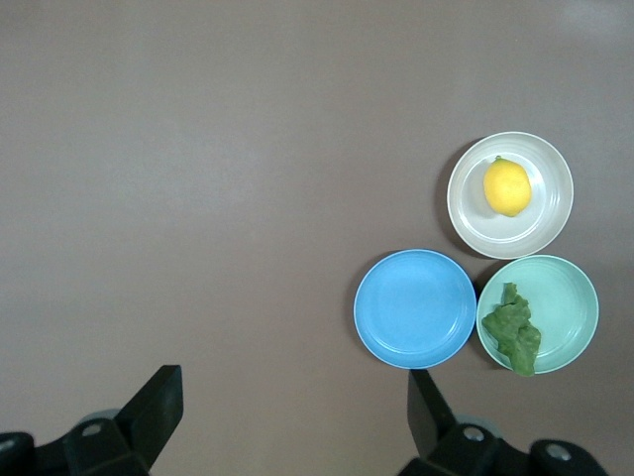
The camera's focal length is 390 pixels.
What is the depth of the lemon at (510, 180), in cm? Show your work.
Real span ≈ 7.4 cm
Edge pixels: (496, 210), (519, 164)
Apparent span = √((519 - 496)² + (210 - 164)²) = 51 px
Distance from the camera = focal length × real span / apparent span = 390 × 7.4 / 51 = 56.6 cm
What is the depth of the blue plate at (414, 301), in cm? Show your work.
Real span ≈ 19.6 cm
Edge pixels: (354, 308), (475, 308)
Apparent span = 475 - 354 = 121 px
Distance from the camera = focal length × real span / apparent span = 390 × 19.6 / 121 = 63.2 cm
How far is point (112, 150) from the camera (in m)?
0.61
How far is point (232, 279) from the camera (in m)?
0.64
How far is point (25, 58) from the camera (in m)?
0.60
